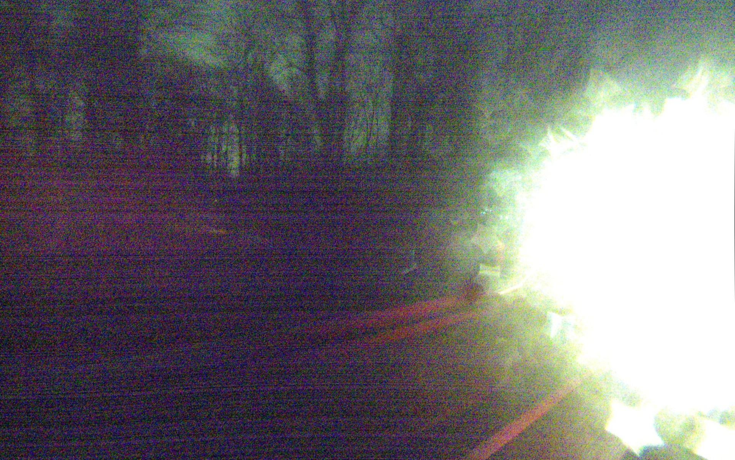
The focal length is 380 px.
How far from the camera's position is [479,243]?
11.5 meters

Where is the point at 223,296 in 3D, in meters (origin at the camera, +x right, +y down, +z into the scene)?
(-5.21, 2.57, 14.28)

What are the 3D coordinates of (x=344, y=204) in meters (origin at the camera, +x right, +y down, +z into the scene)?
(-0.42, -0.50, 9.07)

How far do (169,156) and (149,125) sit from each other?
1.67 m

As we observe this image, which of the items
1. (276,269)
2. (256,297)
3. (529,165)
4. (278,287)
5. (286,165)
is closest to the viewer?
(256,297)

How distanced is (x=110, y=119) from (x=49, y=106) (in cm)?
96

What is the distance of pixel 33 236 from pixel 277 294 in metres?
7.59

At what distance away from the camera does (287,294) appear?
1643 cm

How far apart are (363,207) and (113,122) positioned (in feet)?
18.5

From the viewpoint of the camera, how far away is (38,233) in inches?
281

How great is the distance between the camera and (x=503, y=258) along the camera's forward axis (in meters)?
11.8

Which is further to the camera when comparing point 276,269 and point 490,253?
point 276,269

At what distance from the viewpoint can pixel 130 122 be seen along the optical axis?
900cm

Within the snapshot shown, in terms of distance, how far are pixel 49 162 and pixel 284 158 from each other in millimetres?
21229

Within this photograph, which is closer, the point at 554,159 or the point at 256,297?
the point at 256,297

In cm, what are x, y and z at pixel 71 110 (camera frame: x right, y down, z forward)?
(-564, -214, 735)

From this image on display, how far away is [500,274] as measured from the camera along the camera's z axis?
11715mm

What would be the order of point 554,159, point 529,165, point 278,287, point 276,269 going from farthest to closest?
point 554,159 > point 529,165 > point 276,269 > point 278,287

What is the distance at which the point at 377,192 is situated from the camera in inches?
339

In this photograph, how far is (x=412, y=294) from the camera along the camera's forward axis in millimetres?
16629

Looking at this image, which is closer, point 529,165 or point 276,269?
point 276,269

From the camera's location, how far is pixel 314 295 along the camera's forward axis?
55.5ft

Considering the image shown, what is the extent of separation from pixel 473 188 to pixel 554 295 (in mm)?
5128
